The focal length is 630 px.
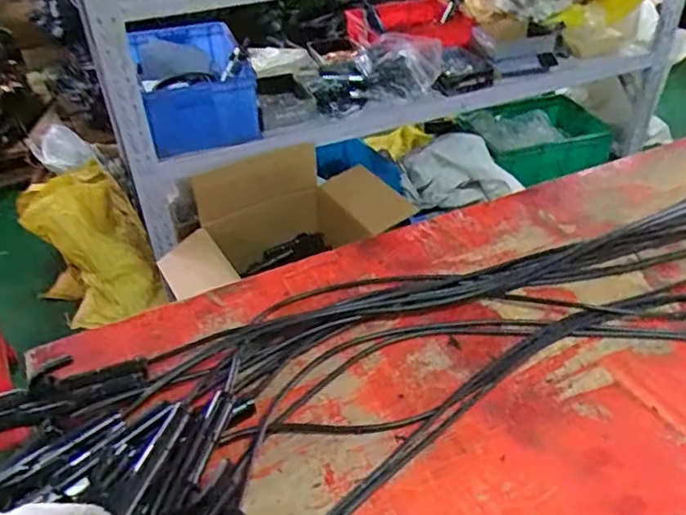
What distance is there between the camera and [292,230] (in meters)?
1.96

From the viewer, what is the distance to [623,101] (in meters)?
2.51

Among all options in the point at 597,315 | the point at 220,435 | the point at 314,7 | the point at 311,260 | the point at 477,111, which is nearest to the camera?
the point at 220,435

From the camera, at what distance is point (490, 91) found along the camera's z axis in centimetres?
220.3

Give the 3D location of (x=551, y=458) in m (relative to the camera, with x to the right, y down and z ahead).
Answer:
(0.248, 0.239, 0.752)

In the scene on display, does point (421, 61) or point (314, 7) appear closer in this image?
point (421, 61)

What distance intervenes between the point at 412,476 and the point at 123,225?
148.5 cm

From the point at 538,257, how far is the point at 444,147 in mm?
1204

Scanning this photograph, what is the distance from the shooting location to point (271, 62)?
1961mm

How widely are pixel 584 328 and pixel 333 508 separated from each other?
1.492 ft

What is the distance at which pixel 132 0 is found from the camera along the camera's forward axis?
142.3 centimetres

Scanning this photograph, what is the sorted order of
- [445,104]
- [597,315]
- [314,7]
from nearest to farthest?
[597,315] < [445,104] < [314,7]

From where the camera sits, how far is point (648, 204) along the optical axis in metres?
1.23

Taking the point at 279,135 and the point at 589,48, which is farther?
the point at 589,48

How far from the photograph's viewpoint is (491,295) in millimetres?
966

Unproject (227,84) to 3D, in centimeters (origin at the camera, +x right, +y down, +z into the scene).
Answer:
(-30.4, -45.4, 166.2)

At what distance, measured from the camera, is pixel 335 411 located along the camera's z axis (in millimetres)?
809

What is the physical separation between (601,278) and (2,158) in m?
2.15

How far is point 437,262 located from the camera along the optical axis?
104.8 cm

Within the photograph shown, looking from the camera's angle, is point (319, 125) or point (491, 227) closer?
point (491, 227)

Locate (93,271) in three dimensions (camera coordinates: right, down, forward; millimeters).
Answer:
(-764, 41, 1933)

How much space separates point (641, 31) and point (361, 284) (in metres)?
2.21

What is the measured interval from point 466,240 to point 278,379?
0.46 metres
